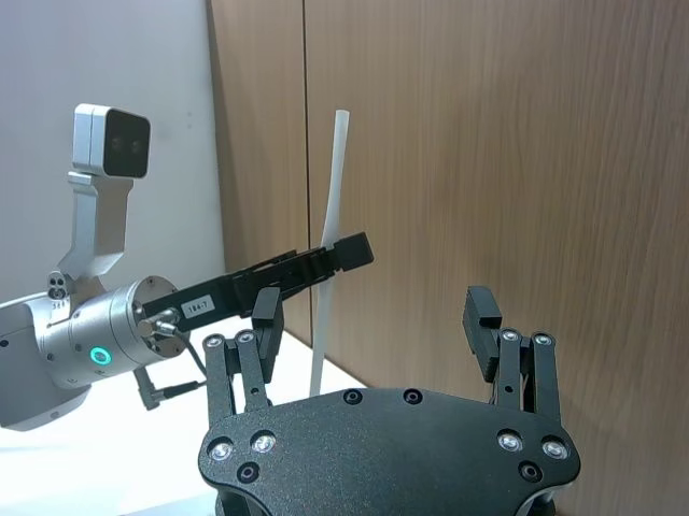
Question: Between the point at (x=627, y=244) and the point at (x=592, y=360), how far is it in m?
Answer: 0.094 m

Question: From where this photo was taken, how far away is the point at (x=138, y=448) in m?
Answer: 0.457 m

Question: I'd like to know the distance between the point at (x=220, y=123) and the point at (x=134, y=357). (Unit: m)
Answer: 0.648 m

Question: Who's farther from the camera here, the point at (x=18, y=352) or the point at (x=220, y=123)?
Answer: the point at (x=220, y=123)

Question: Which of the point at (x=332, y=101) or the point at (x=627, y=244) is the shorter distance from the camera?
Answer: the point at (x=627, y=244)

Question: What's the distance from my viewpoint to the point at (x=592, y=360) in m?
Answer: 0.325 m

